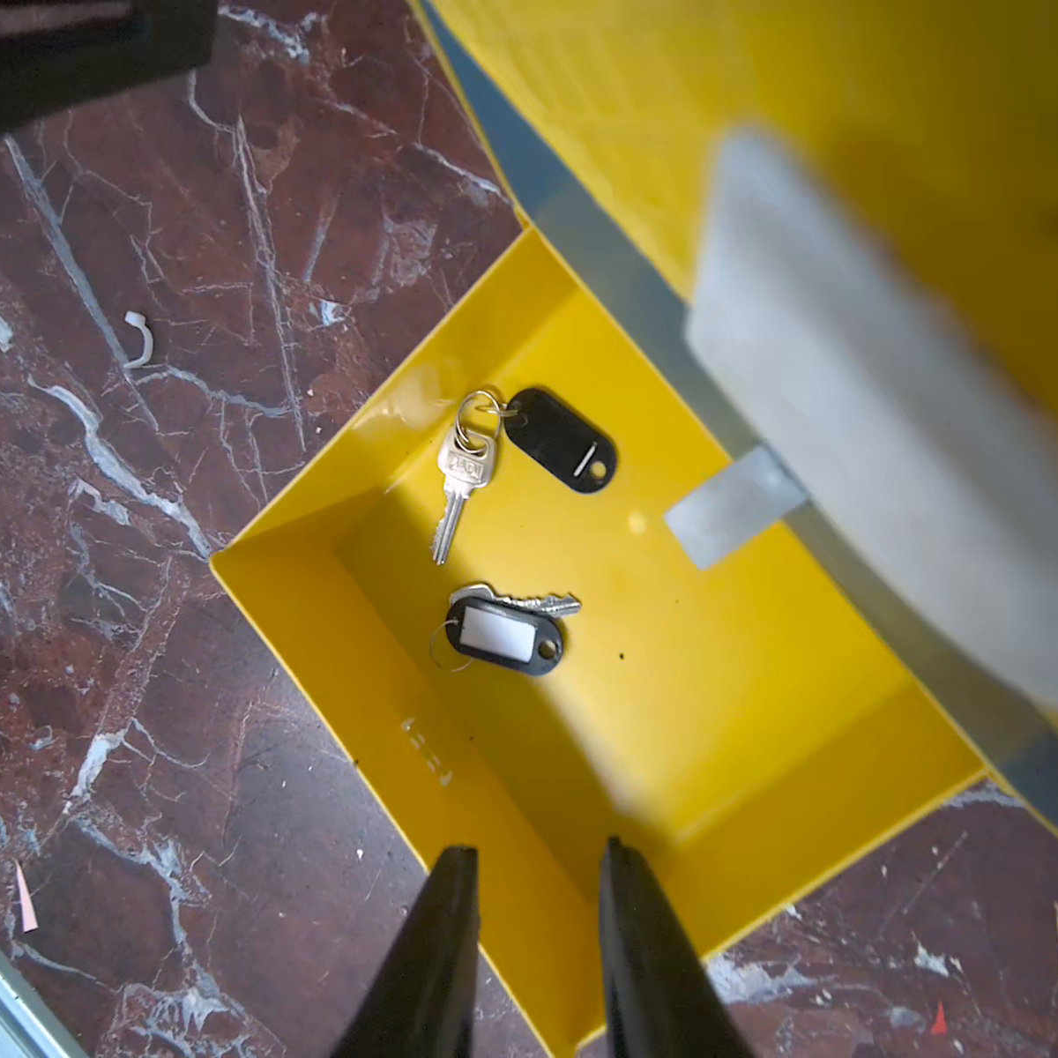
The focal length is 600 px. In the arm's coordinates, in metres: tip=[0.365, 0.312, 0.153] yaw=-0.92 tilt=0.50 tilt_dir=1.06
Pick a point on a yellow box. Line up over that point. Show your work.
Yellow box: pixel (728, 729)
Where the gripper would land: (614, 670)
Gap right in the image ≈ 0.042 m
Gap up in the image ≈ -0.019 m
Image right, in the arm's axes = (cos(yaw), sin(yaw)) = (cos(-0.92), sin(-0.92)) = (0.606, -0.796)
Image up, in the arm's axes = (-sin(yaw), cos(yaw)) = (0.796, 0.606)
Move = gap right * image right + gap up * image up = 0.042 * (0.606, -0.796) + (-0.019) * (0.796, 0.606) = (0.010, -0.045) m
Goal = tip + move = (0.365, 0.312) + (0.010, -0.045) = (0.375, 0.267) m
Length of the move = sqrt(0.010^2 + (-0.045)^2) = 0.046 m
Lined up to begin with (within 0.02 m)? 0.046 >= 0.02, so no
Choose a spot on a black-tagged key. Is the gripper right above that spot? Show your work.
Black-tagged key: pixel (547, 428)
Where the gripper would land: (614, 670)
Gap right in the image ≈ -0.027 m
Gap up in the image ≈ 0.087 m
Image right, in the arm's axes = (cos(yaw), sin(yaw)) = (cos(-0.92), sin(-0.92)) = (0.606, -0.796)
Image up, in the arm's axes = (-sin(yaw), cos(yaw)) = (0.796, 0.606)
Move = gap right * image right + gap up * image up = -0.027 * (0.606, -0.796) + 0.087 * (0.796, 0.606) = (0.053, 0.074) m
Goal = tip + move = (0.365, 0.312) + (0.053, 0.074) = (0.418, 0.386) m
Length of the move = sqrt(0.053^2 + 0.074^2) = 0.091 m
Lined up (within 0.02 m)? 0.091 >= 0.02, so no
